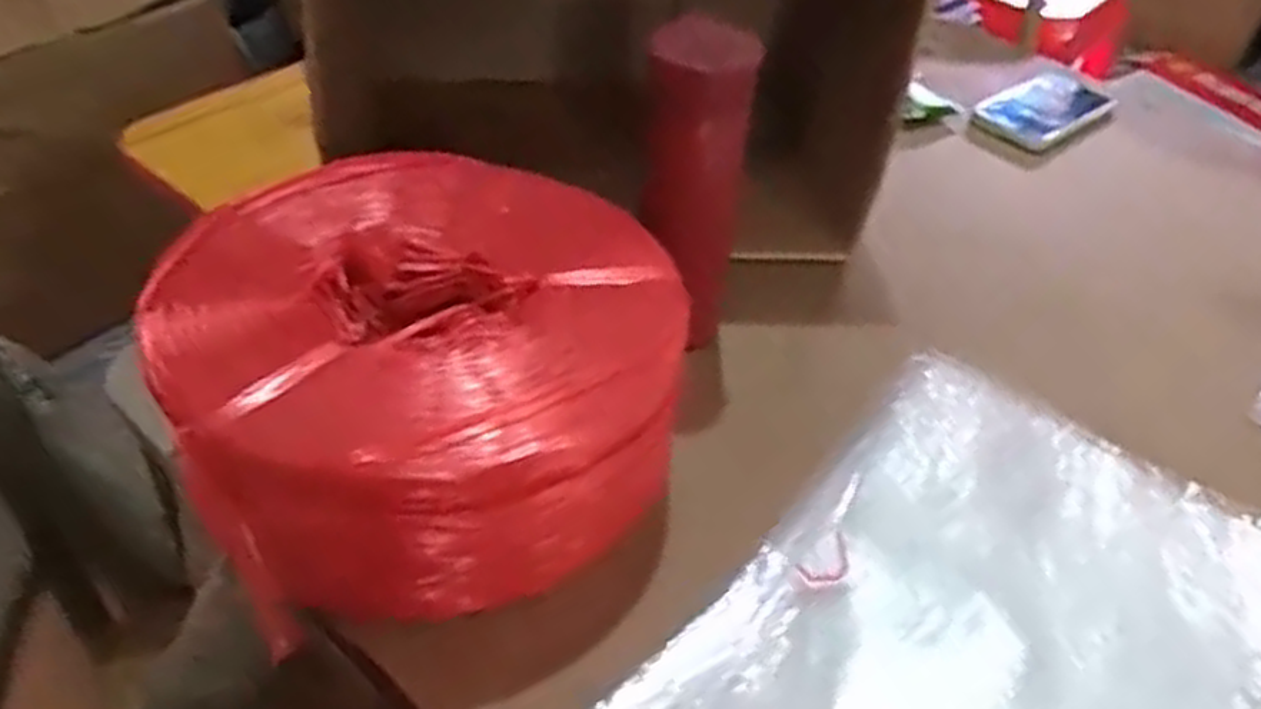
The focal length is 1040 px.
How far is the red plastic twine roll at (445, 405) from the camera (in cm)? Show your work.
Edges: (137, 337), (688, 337)
True size: about 32.1 cm
Apparent size = 688 - 137 = 551 px
Depth = focal length * true size / apparent size = 1040 * 32.1 / 551 = 60.6 cm
